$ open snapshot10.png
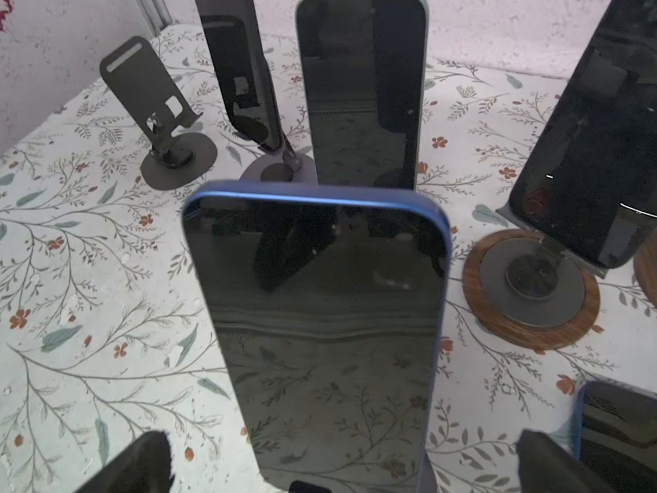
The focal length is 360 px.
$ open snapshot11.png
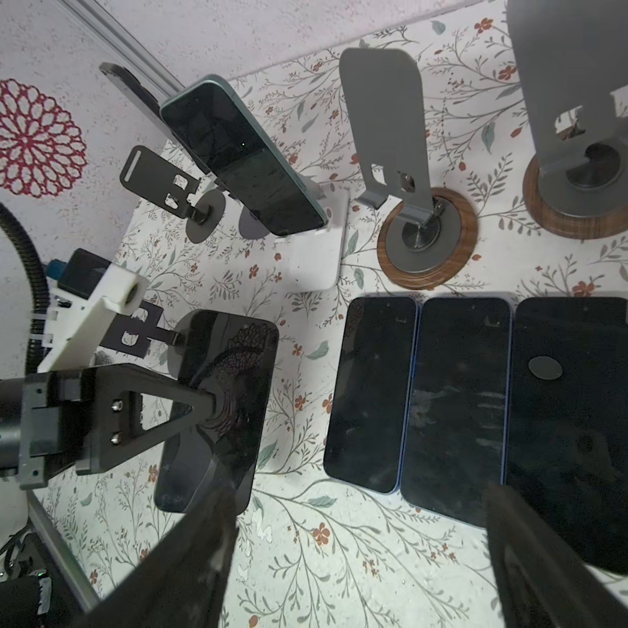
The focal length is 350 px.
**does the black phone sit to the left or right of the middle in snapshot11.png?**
right

